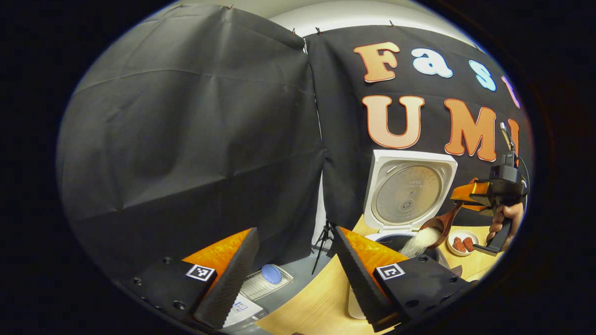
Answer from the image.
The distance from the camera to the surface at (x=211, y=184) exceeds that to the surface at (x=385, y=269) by 369 mm.
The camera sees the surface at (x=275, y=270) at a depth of 1024 mm.
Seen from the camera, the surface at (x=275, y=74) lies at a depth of 643 mm.
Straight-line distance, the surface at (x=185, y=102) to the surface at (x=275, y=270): 1358 mm.
